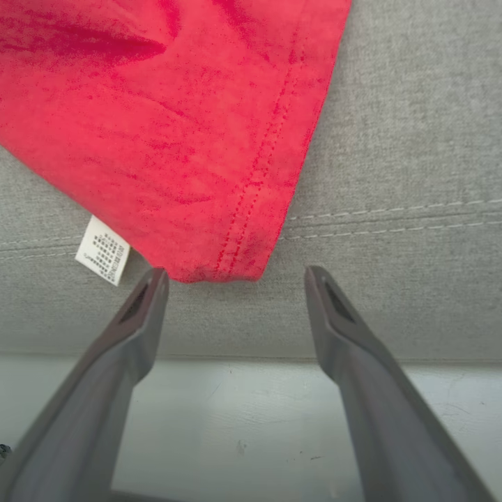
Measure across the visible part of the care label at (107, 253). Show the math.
Physical size ≈ 2.5 cm
Opposite edges: (83, 237), (125, 265)
Size in pixels = sqrt((125 - 83)^2 + (265 - 237)^2) = 50 px
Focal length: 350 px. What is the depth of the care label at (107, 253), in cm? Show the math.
Depth = focal length * physical size / size in pixels = 350 * 2.5 / 50 = 17.5 cm
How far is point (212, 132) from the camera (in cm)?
13.4
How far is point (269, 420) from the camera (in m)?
0.309
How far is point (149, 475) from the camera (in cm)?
33.7
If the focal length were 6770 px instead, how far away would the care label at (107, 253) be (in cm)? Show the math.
Depth = focal length * physical size / size in pixels = 6770 * 2.5 / 50 = 338.5 cm
